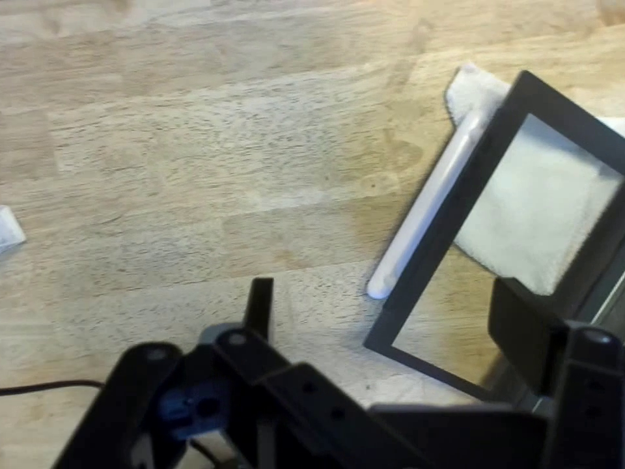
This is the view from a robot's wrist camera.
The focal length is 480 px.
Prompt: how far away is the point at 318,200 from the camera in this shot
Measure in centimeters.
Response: 47.3 centimetres

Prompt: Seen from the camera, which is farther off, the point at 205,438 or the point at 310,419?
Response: The point at 205,438

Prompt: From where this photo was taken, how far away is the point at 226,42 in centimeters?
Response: 45.3 centimetres

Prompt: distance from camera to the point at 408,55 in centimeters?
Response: 45.8 centimetres

